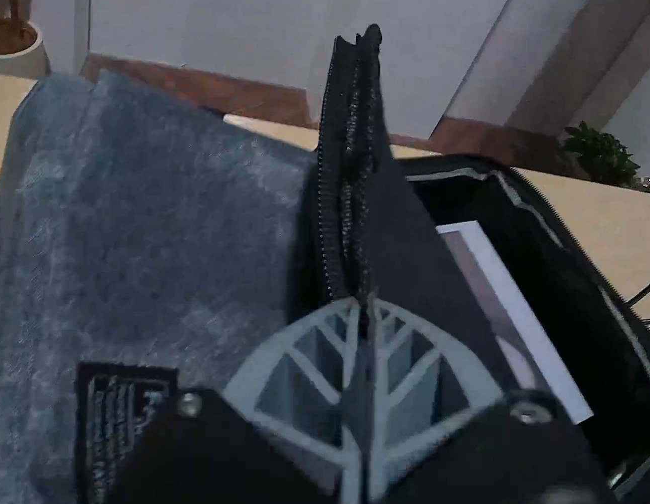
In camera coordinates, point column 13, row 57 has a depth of 120 cm.
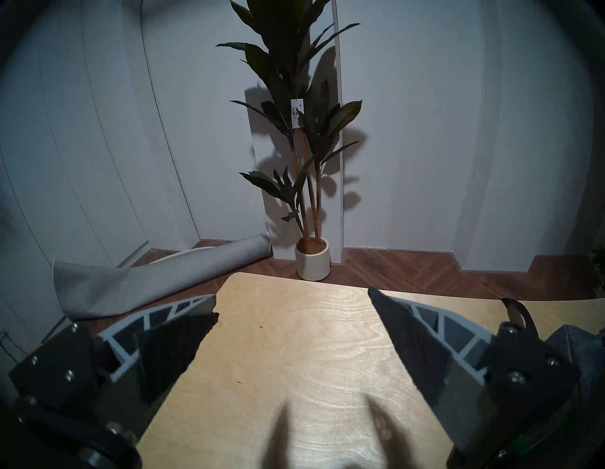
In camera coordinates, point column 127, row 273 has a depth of 142 cm.
